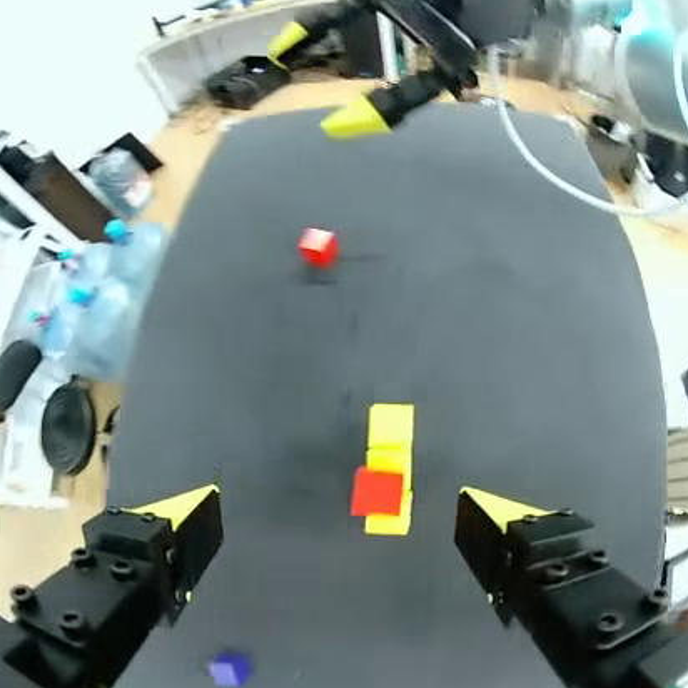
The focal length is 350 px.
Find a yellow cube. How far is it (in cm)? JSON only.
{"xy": [389, 418], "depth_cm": 25.0}
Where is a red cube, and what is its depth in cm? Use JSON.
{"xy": [378, 490], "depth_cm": 20.8}
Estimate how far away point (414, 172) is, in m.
0.44
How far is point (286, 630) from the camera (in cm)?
28.3
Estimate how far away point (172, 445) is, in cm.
36.9
